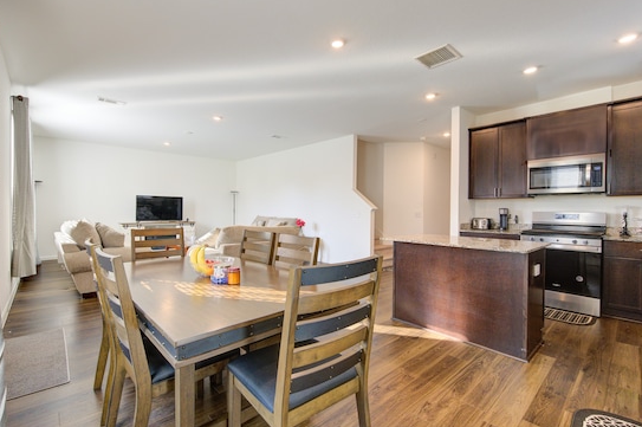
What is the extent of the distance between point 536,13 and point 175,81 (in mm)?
3384

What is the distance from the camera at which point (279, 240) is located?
8.14ft

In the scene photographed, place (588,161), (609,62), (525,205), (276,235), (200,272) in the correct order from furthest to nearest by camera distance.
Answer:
(525,205)
(588,161)
(609,62)
(276,235)
(200,272)

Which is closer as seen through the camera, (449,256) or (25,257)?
(449,256)

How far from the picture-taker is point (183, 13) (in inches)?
86.3

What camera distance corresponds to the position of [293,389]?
1.13 metres

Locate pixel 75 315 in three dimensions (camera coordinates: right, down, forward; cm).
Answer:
(-266, 109, 321)

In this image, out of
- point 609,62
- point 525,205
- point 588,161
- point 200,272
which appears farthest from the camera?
point 525,205

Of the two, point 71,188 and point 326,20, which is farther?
point 71,188

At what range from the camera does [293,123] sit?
5071 millimetres

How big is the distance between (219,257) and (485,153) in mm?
3991

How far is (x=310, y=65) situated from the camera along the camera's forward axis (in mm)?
2992

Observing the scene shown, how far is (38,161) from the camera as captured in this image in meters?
6.23

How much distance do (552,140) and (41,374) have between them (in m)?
5.53

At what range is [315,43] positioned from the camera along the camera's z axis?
2.60 meters

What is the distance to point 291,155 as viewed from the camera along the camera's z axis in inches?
286

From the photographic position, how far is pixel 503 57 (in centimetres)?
286

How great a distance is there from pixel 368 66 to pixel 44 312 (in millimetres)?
4353

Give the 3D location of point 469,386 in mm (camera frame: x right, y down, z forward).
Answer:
(1017, 1180, 2117)

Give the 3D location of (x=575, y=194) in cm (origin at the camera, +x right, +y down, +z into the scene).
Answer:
(314, -24, 384)

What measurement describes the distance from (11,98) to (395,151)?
20.5ft

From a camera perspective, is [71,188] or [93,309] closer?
[93,309]

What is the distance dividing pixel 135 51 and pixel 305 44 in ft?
5.16
